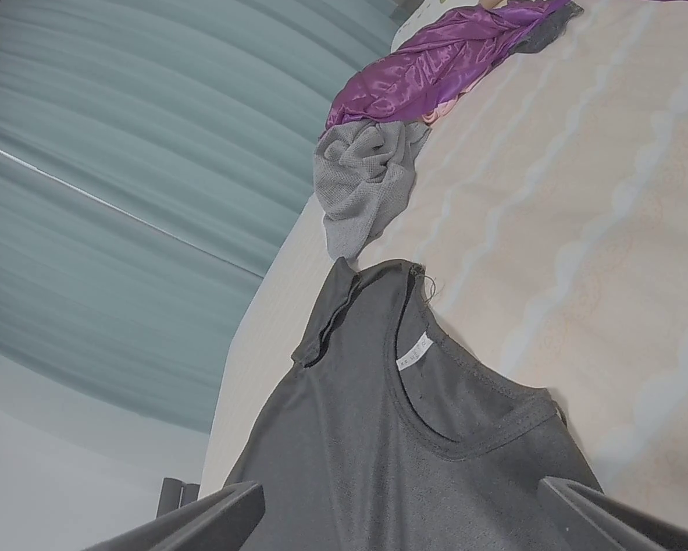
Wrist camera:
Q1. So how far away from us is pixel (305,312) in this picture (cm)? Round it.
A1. 53 centimetres

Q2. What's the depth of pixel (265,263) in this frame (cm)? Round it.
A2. 176 centimetres

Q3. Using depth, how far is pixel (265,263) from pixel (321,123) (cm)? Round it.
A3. 81 centimetres

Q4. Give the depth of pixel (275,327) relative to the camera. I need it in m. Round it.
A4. 0.68 metres

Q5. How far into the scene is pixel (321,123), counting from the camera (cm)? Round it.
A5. 149 centimetres

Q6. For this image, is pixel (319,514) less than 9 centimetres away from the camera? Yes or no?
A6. no

